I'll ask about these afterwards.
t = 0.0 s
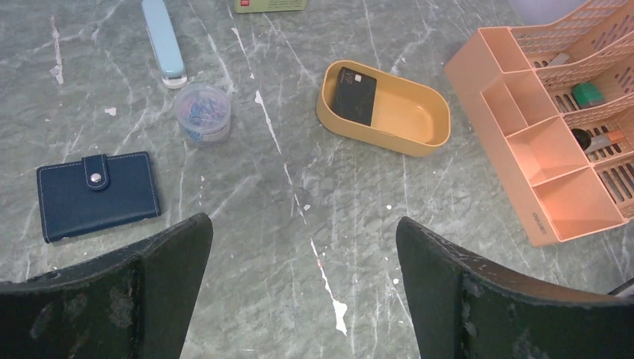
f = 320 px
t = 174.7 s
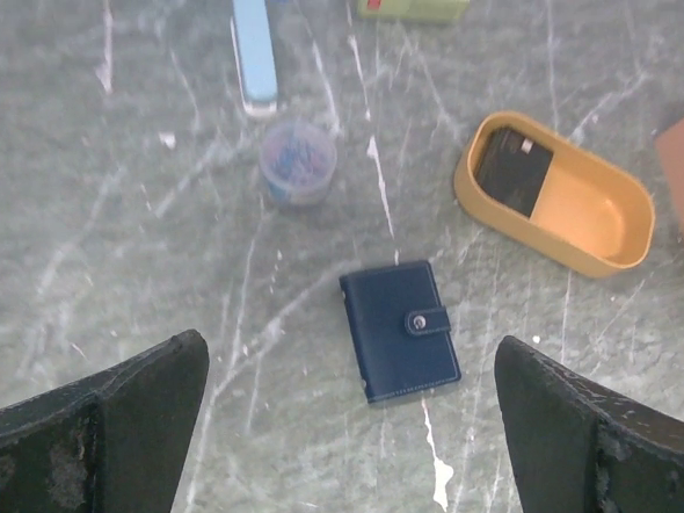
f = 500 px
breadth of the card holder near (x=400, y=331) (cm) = 8.0
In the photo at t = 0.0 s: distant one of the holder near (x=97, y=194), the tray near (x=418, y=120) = tray
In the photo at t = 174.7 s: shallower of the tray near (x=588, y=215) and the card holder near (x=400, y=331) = card holder
